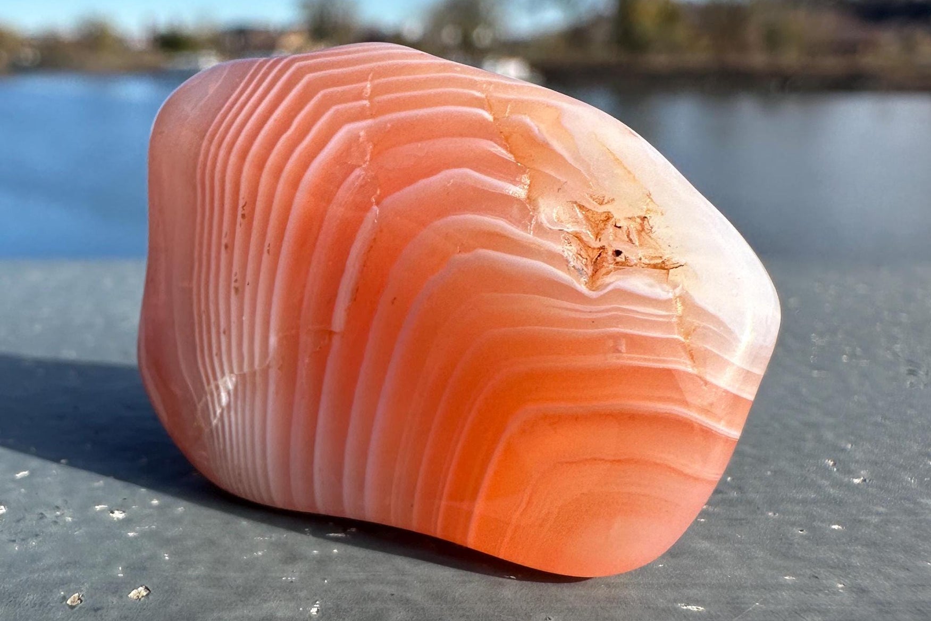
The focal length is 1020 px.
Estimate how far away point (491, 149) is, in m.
0.082
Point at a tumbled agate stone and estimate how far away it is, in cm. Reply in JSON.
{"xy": [445, 308], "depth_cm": 8.2}
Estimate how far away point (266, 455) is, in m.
0.084
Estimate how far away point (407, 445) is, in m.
0.083
